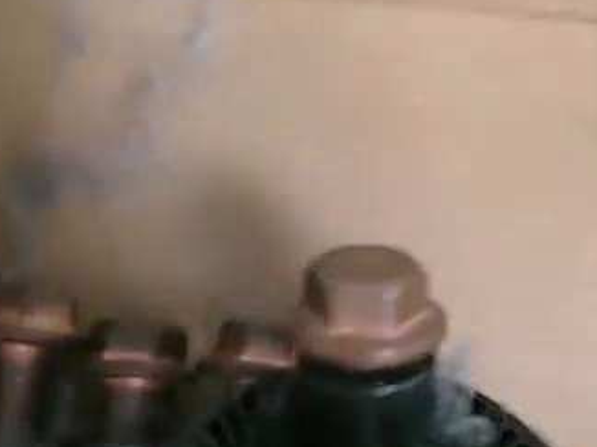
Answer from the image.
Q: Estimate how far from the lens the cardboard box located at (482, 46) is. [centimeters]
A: ~18.2 cm
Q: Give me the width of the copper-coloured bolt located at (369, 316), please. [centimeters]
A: ~1.8 cm
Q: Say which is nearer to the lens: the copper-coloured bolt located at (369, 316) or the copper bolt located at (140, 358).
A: the copper-coloured bolt
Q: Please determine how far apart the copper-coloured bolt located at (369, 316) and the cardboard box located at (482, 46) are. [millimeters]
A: ~98 mm
